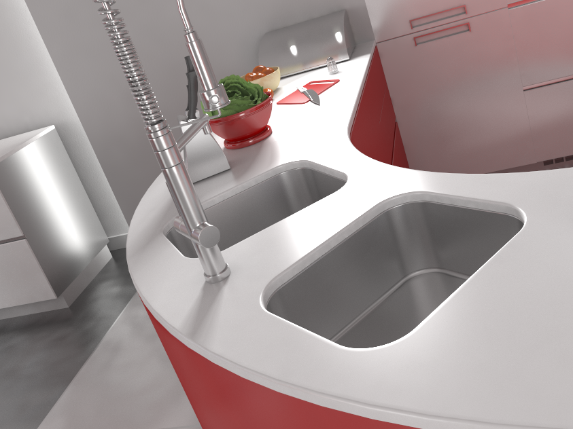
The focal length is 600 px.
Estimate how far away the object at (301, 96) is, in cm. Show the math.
Endpoints: (277, 103), (339, 80)
True size ≈ 24.8 cm
Apparent size = √((339 − 277)² + (103 − 80)²) = 66 px
Depth = focal length × true size ÷ apparent size = 600 × 24.8 ÷ 66 = 225.5 cm
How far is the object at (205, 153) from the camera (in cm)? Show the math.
Endpoints: (200, 130), (217, 174)
True size ≈ 13.2 cm
Apparent size = √((217 − 200)² + (174 − 130)²) = 47 px
Depth = focal length × true size ÷ apparent size = 600 × 13.2 ÷ 47 = 168.5 cm
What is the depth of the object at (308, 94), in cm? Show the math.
Endpoints: (298, 86), (319, 105)
True size ≈ 10.5 cm
Apparent size = √((319 − 298)² + (105 − 86)²) = 28 px
Depth = focal length × true size ÷ apparent size = 600 × 10.5 ÷ 28 = 225.0 cm
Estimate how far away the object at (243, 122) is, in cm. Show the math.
Endpoints: (211, 129), (273, 93)
True size ≈ 22.7 cm
Apparent size = √((273 − 211)² + (129 − 93)²) = 72 px
Depth = focal length × true size ÷ apparent size = 600 × 22.7 ÷ 72 = 189.2 cm
